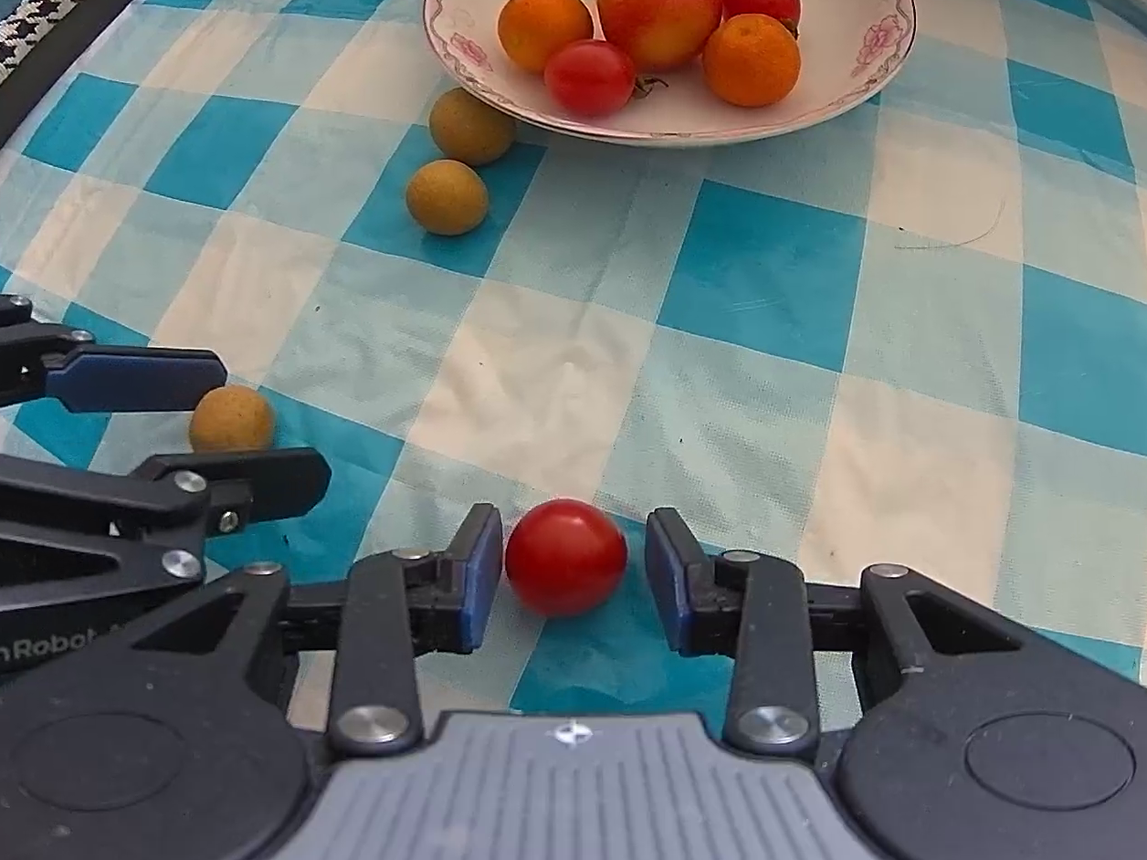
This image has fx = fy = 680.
Operator: For a two-finger grasp, how wide is the tomato @ 566,556?
Robot: 26 millimetres.
Operator: depth of the tomato @ 566,556
Robot: 133 millimetres.
